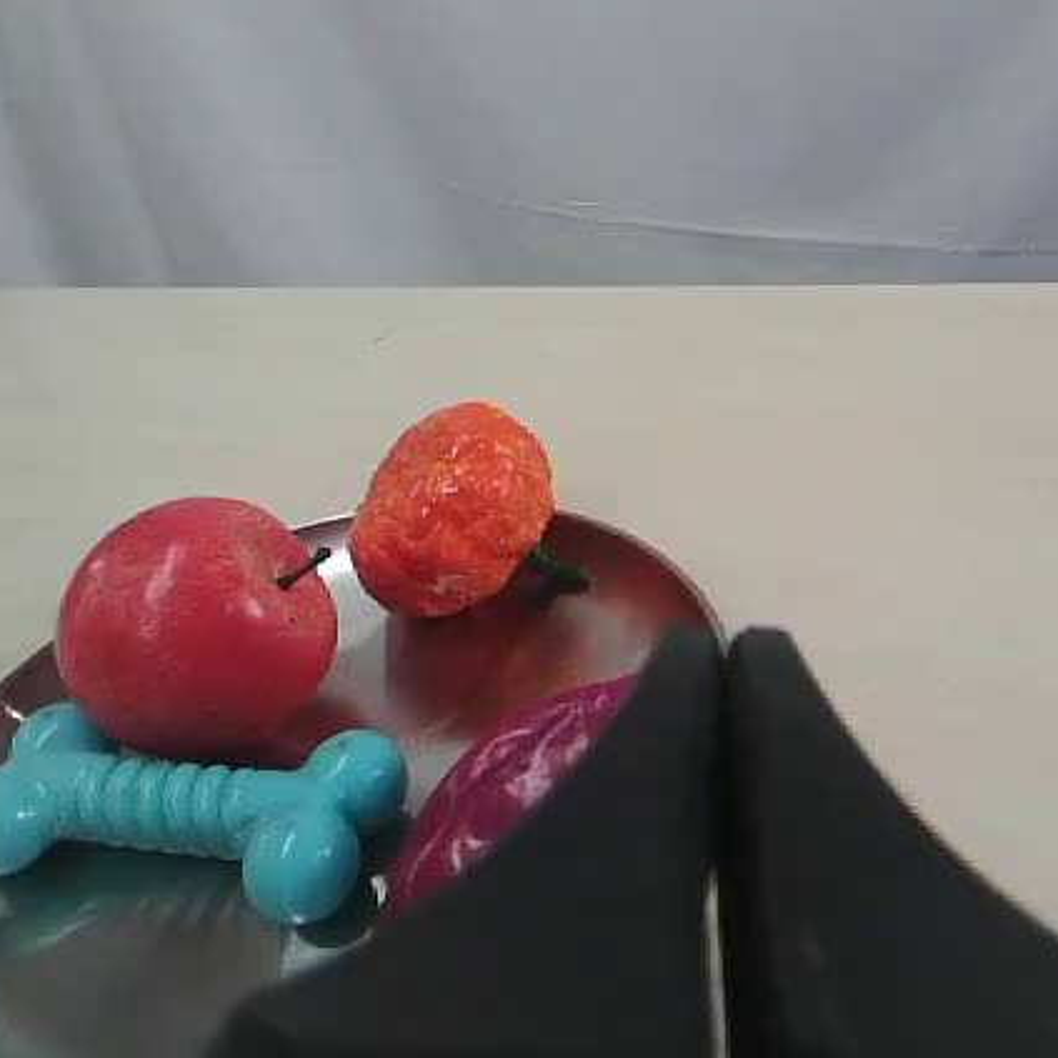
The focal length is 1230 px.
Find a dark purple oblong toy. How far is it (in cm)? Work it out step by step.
Pixel: (511, 771)
Edge pixels: (391, 888), (596, 683)
Span in pixels = √((596 - 391)² + (888 - 683)²) = 290 px
Real span ≈ 8.2 cm
Distance = focal length × real span / span in pixels = 1230 × 8.2 / 290 = 34.8 cm
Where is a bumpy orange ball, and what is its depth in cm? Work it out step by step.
Pixel: (453, 508)
Edge pixels: (388, 609), (516, 418)
Span in pixels = √((516 - 388)² + (609 - 418)²) = 230 px
Real span ≈ 8.2 cm
Distance = focal length × real span / span in pixels = 1230 × 8.2 / 230 = 43.9 cm
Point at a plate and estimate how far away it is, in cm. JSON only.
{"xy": [461, 664], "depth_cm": 43.6}
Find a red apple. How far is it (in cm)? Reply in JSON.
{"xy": [193, 621], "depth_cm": 37.6}
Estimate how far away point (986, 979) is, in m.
0.062
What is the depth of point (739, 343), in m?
0.645
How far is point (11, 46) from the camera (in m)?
0.996
